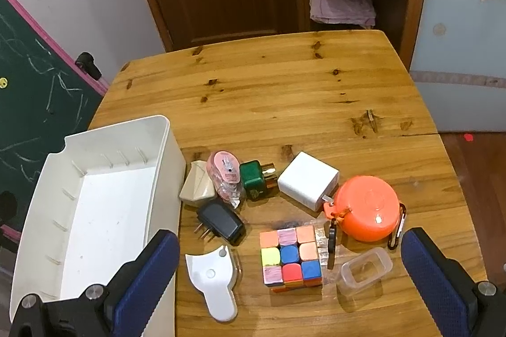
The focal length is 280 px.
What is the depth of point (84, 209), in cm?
35.2
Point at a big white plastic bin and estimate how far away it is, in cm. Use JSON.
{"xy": [103, 196], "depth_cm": 36.4}
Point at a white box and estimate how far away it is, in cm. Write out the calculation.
Position in the image: (308, 179)
Opposite edges: (296, 200), (320, 160)
Span in the image = sqrt((320 - 296)**2 + (200 - 160)**2) = 47 px
True span ~ 5.7 cm
Distance = focal length * true span / span in the image = 280 * 5.7 / 47 = 34.0 cm
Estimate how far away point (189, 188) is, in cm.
33.5
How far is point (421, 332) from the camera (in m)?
0.228
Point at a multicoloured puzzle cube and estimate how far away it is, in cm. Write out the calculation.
Position in the image: (288, 251)
Opposite edges: (262, 263), (318, 254)
Span in the image = sqrt((318 - 262)**2 + (263 - 254)**2) = 57 px
True span ~ 5.3 cm
Distance = focal length * true span / span in the image = 280 * 5.3 / 57 = 26.0 cm
